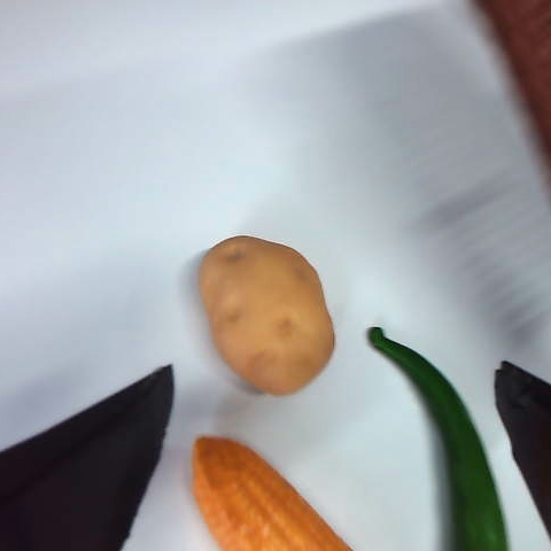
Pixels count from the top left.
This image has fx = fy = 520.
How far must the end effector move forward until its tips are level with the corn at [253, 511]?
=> Approximately 6.5 centimetres.
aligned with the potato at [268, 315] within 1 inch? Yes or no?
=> no
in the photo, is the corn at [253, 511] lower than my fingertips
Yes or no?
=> Yes.
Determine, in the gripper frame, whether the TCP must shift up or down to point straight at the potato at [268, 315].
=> Go down.
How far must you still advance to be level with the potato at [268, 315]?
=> 12.3 centimetres in the pointing direction.
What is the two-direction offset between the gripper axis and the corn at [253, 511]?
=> Go 3.7 centimetres left and 10.7 centimetres down.
